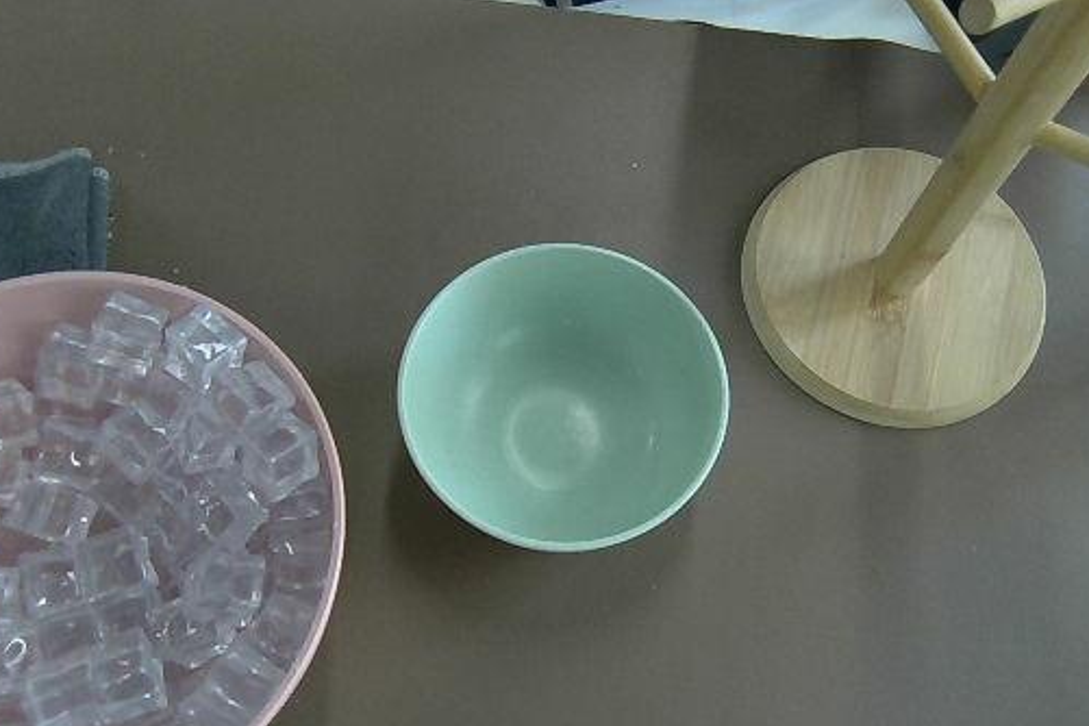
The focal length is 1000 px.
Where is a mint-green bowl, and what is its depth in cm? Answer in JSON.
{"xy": [561, 372], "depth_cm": 45.6}
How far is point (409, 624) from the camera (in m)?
0.43
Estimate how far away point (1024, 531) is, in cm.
46.1
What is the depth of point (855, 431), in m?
0.47
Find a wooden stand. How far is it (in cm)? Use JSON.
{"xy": [894, 296], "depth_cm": 48.2}
